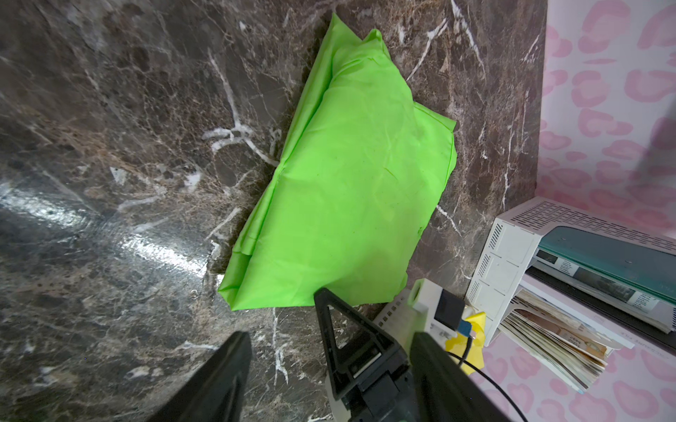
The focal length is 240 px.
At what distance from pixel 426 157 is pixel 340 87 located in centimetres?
14.7

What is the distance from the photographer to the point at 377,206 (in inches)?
9.69

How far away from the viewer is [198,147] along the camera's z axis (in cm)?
16.4

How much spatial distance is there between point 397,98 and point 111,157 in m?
0.211

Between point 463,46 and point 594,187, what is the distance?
21.50 inches

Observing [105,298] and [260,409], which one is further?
[260,409]

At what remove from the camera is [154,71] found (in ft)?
0.454

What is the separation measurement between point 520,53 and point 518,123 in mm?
123

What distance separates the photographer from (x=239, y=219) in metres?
0.199

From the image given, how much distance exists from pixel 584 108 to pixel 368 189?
0.500 metres

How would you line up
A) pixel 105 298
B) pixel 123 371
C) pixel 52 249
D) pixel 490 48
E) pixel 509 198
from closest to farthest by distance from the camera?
1. pixel 52 249
2. pixel 105 298
3. pixel 123 371
4. pixel 490 48
5. pixel 509 198

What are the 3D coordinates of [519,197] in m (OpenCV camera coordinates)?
(0.464, -0.030, 0.584)

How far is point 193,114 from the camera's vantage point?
0.512 ft

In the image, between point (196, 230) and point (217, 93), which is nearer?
point (217, 93)

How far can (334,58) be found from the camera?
17.7 cm

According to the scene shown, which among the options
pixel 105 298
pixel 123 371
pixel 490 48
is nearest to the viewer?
pixel 105 298

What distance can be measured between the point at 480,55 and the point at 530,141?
30.7 centimetres

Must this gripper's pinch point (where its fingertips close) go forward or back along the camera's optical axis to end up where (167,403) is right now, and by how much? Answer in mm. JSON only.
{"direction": "back", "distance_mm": 34}

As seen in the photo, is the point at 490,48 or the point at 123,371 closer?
the point at 123,371

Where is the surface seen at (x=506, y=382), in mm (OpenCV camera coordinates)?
(544, 503, 735)

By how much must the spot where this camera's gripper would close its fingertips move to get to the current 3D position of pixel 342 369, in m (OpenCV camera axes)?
(0.009, 0.076, 0.104)

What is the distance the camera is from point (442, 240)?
0.431m

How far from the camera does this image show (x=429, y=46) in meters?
0.247

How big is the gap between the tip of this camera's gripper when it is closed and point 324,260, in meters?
0.137

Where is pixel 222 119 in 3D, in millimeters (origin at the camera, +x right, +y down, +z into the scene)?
(-77, -60, 166)

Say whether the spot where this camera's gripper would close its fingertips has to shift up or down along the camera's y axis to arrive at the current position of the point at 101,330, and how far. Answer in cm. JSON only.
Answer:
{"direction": "down", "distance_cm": 3.3}

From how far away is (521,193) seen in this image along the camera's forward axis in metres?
0.584
